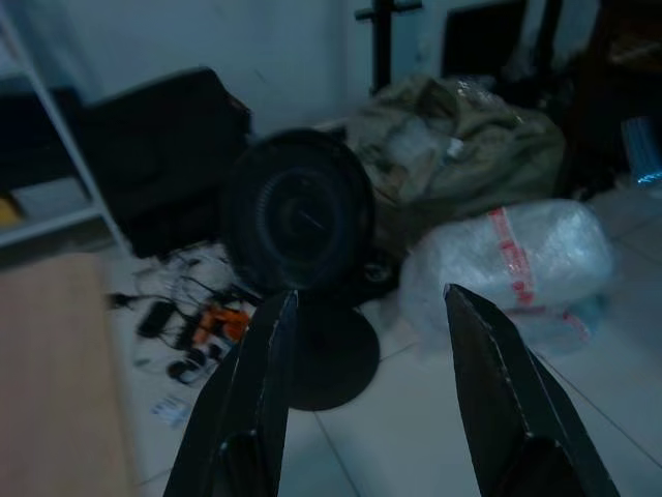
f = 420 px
So how far away from us is the surface at (358, 141) in this picture?
=> 101.1 centimetres
Next, the distance between the surface at (490, 138) and the surface at (372, 440).
=> 74.6 centimetres
The surface at (490, 138) closer than the surface at (537, 406)?
=> No
